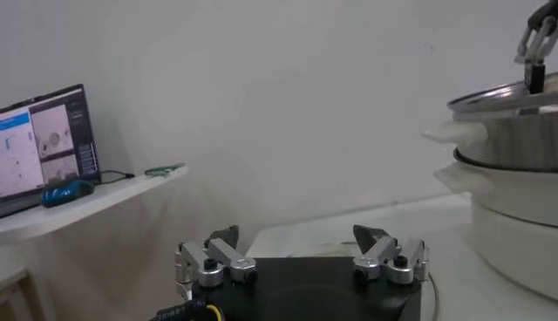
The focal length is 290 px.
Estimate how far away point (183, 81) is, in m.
0.724
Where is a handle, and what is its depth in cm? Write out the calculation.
Position in the image: (462, 180)
Edges: (458, 192), (469, 169)
Size in the image = √((469 − 458)² + (192 − 169)²) = 25 px
Actual size ≈ 3.0 cm
Distance from the camera = focal length × actual size ÷ size in the image = 290 × 3.0 ÷ 25 = 34.8 cm
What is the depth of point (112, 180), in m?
0.693
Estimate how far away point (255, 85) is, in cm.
68.7
